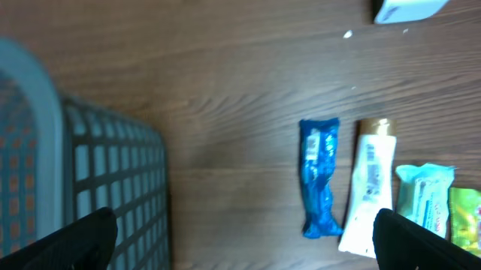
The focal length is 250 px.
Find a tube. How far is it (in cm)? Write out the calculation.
Pixel: (371, 197)
Edge pixels: (360, 254), (384, 118)
Span in the image = √((384 - 360)² + (254 - 118)²) = 138 px
Actual span ≈ 21.1 cm
Depth = focal length × actual span / span in the image = 250 × 21.1 / 138 = 38.2 cm
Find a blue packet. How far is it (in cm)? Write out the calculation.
Pixel: (318, 130)
Edge pixels: (318, 120), (321, 235)
Span in the image = √((321 - 318)² + (235 - 120)²) = 115 px
Actual span ≈ 17.9 cm
Depth = focal length × actual span / span in the image = 250 × 17.9 / 115 = 38.9 cm
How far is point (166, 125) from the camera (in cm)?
43.5
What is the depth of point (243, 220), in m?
0.415
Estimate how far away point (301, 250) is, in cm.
40.3
